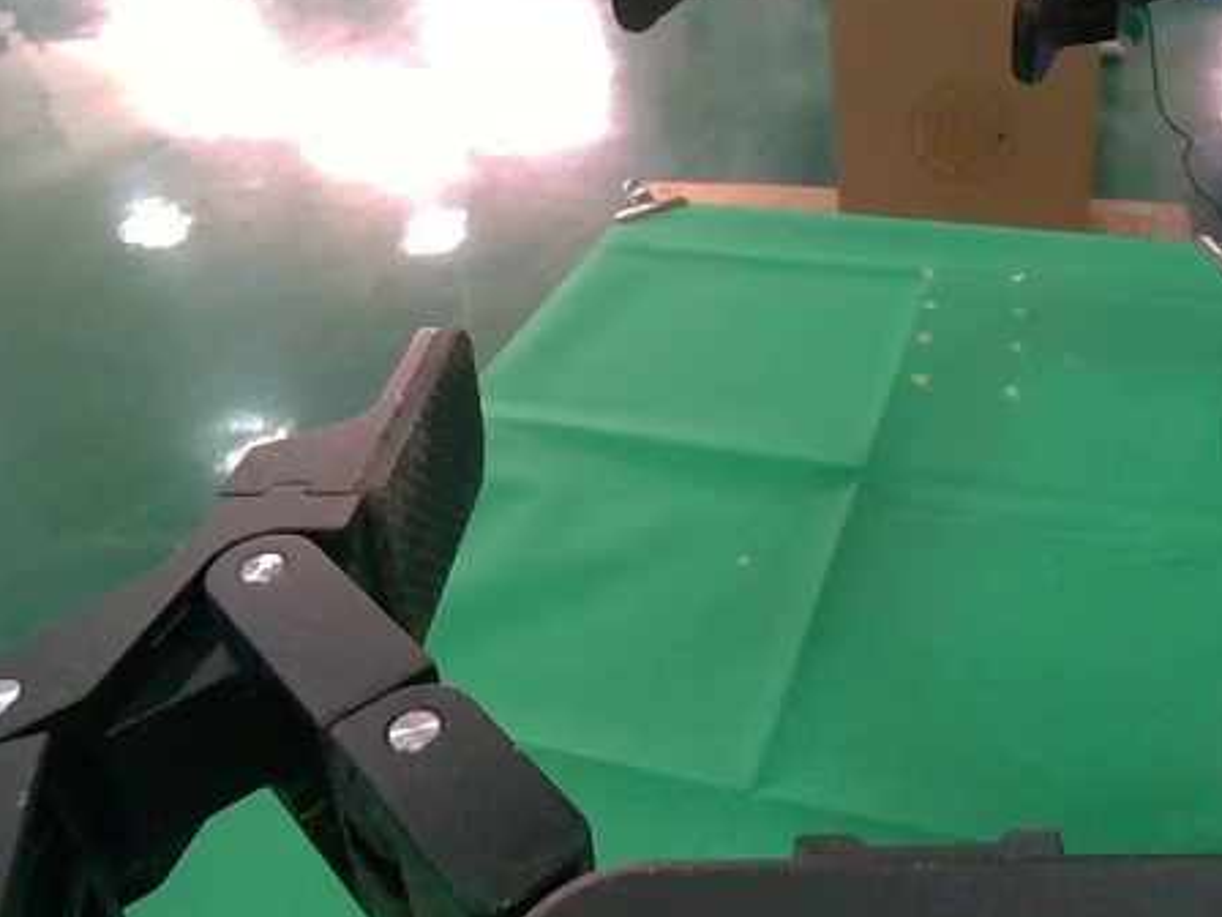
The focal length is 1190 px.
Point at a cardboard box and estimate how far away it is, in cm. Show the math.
Pixel: (961, 143)
Endpoints: (835, 76), (1097, 93)
Apparent size = sqrt((1097 - 835)^2 + (93 - 76)^2) = 263 px
Physical size ≈ 38.9 cm
Depth = focal length * physical size / apparent size = 1190 * 38.9 / 263 = 176.0 cm
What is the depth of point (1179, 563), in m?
0.770
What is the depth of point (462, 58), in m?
3.364
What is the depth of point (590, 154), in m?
2.872
